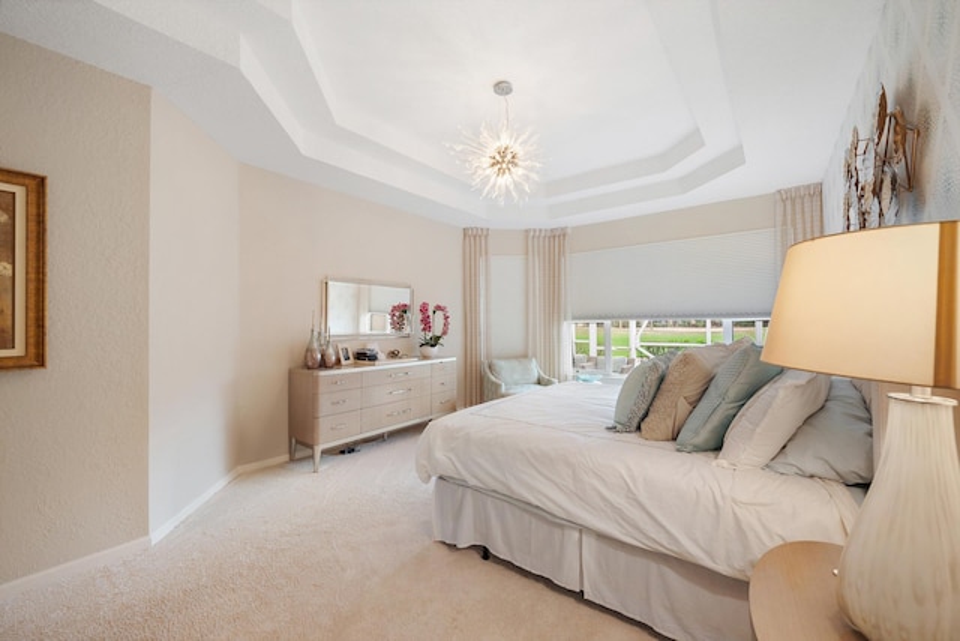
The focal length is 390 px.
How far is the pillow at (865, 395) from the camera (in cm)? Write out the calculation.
Edges: (852, 380), (872, 415)
Actual size: about 17.9 cm
Size in pixels = sqrt((872 - 852)^2 + (415 - 380)^2) = 40 px
Depth = focal length * actual size / size in pixels = 390 * 17.9 / 40 = 174.5 cm
